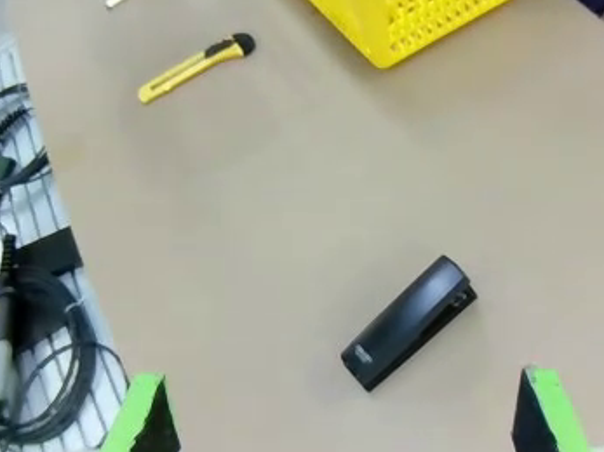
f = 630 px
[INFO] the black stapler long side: 112 millimeters
